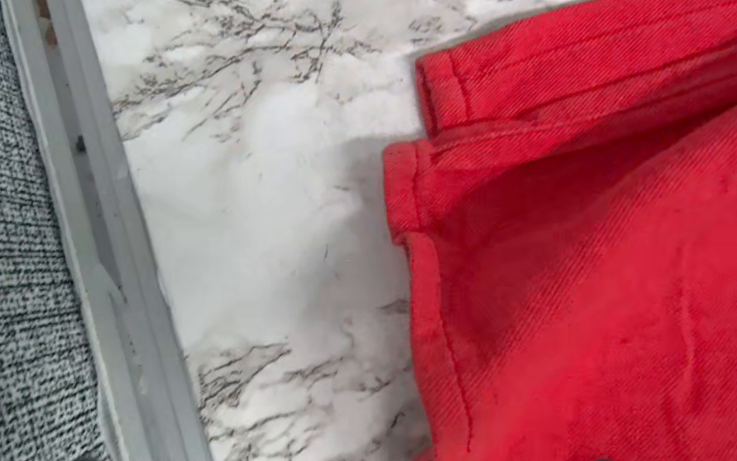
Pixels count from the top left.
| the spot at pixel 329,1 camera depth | 23.4 centimeters. |
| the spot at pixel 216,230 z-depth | 22.9 centimeters. |
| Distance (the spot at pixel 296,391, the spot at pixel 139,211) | 9.7 centimeters. |
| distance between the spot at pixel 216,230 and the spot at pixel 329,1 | 10.5 centimeters. |
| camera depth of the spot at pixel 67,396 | 25.4 centimeters. |
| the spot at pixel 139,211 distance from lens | 23.4 centimeters. |
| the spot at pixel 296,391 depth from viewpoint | 22.6 centimeters. |
